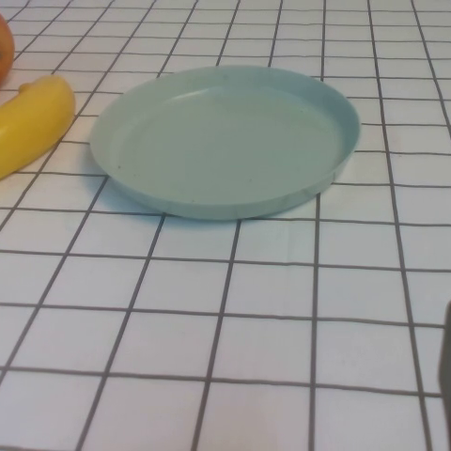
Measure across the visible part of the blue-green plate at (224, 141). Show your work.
Actual size ≈ 18.9 cm
Edge pixels: (92, 154), (360, 131)
Size in the image = sqrt((360 - 92)^2 + (154 - 131)^2) = 269 px
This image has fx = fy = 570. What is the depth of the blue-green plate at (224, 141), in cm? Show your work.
Distance from the camera = focal length * actual size / size in the image = 570 * 18.9 / 269 = 40.0 cm
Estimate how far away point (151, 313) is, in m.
0.306
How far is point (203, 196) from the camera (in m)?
0.375
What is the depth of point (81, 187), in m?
0.390
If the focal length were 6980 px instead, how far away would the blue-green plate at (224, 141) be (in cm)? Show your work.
Distance from the camera = focal length * actual size / size in the image = 6980 * 18.9 / 269 = 490.4 cm
